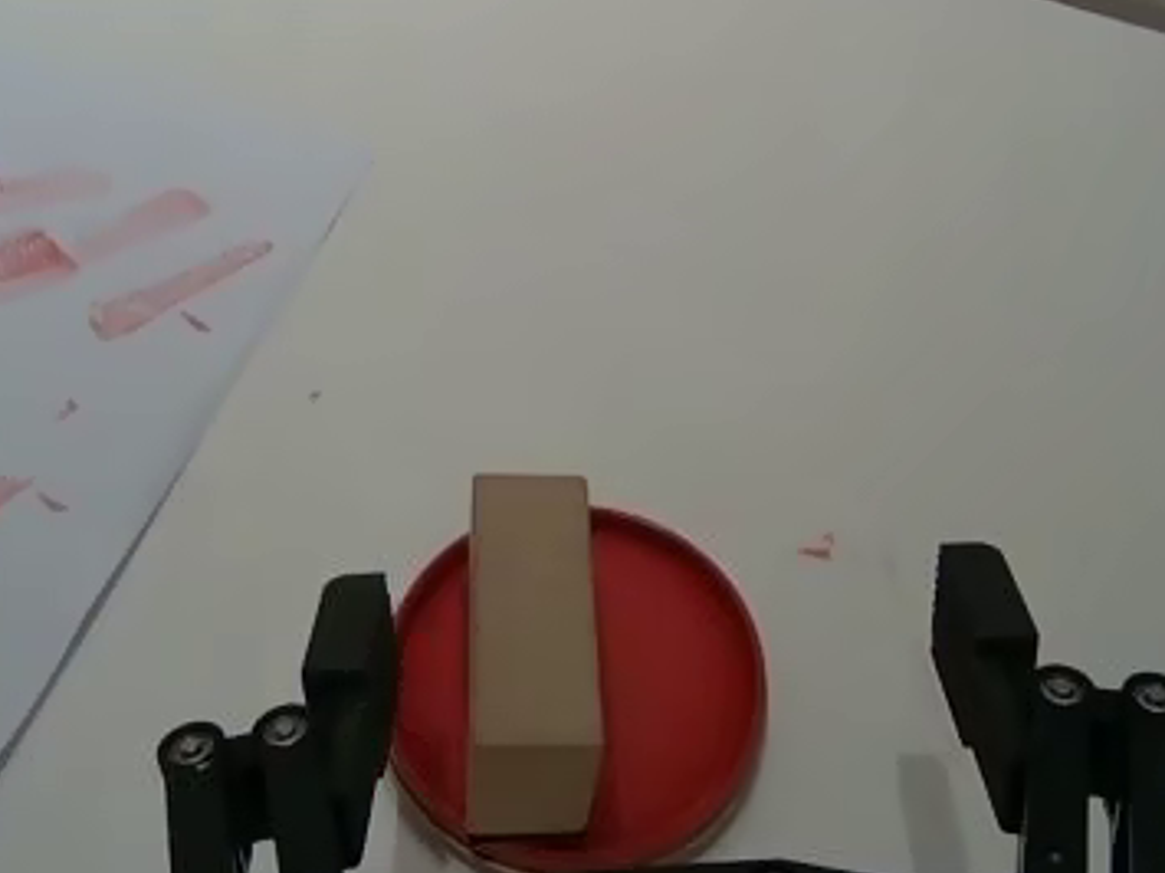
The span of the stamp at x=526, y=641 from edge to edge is 1.9 centimeters.
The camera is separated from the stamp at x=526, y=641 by 19.7 centimeters.
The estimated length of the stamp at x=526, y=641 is 5.6 centimeters.
